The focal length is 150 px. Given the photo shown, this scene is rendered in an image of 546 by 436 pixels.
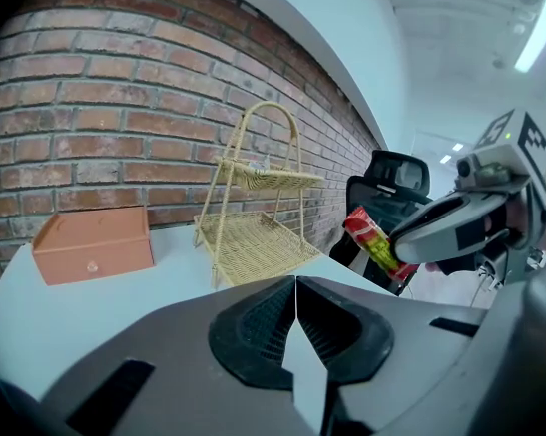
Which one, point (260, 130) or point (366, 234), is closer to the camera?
point (366, 234)

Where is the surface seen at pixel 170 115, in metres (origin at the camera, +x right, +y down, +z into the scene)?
(-0.256, -0.238, 0.282)

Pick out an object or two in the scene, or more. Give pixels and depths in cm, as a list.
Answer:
- held packet [366, 241]: 11.1 cm

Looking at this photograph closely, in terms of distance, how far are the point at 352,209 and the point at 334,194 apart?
0.250m

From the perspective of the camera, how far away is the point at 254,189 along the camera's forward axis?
219mm

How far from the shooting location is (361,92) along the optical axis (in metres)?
0.507

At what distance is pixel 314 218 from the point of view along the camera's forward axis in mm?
949

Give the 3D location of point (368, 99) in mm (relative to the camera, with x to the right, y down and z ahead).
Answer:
(513, -651, 576)

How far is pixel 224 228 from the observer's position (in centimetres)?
41.1

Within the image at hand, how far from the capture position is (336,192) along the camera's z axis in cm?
102.8

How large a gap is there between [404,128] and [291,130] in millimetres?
2697

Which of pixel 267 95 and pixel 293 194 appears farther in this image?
pixel 293 194

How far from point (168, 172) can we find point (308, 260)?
40.5 centimetres

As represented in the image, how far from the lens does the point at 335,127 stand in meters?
0.713

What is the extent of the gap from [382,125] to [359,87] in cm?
60.7

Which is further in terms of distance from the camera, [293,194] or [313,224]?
[313,224]

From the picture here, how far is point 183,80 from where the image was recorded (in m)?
0.255

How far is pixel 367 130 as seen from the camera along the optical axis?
1.011 m
